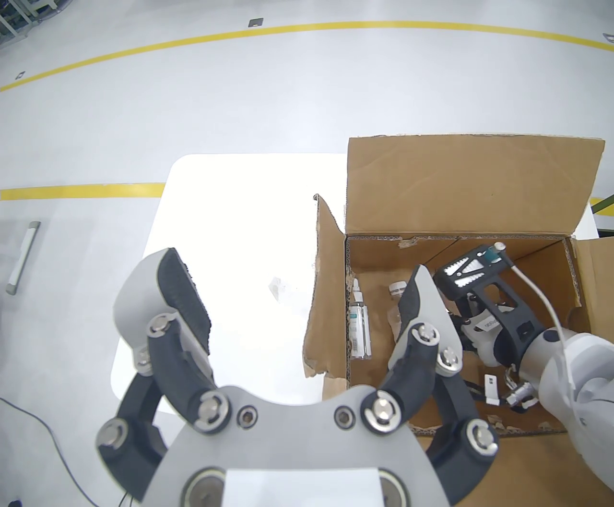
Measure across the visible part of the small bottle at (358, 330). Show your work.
Real span ≈ 14.0 cm
Opposite edges: (353, 280), (361, 359)
Span in the image = √((361 − 353)² + (359 − 280)²) = 79 px
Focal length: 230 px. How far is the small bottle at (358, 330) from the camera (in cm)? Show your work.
Distance from the camera = focal length × real span / span in the image = 230 × 14.0 / 79 = 40.8 cm
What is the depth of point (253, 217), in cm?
52.6
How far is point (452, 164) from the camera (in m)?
0.261
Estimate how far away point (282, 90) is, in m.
1.465
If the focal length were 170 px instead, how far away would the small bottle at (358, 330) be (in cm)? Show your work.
Distance from the camera = focal length × real span / span in the image = 170 × 14.0 / 79 = 30.1 cm
